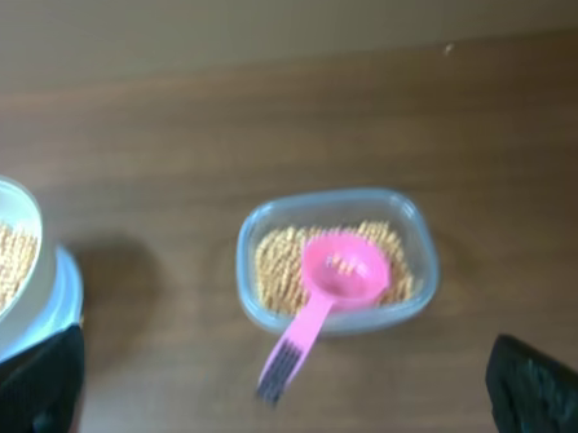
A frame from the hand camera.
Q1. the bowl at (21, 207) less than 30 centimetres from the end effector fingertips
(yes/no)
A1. No

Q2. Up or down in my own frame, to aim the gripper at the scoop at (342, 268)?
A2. Down

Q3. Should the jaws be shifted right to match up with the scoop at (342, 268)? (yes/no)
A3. Yes

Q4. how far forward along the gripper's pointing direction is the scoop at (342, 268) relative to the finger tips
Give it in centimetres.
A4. Roughly 24.4 centimetres

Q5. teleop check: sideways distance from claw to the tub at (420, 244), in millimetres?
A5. 110 millimetres right

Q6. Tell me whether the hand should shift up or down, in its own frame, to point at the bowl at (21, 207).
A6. Down

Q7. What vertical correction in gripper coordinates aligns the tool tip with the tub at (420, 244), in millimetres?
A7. 108 millimetres down

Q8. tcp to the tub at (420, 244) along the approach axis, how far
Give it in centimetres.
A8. Roughly 23.2 centimetres

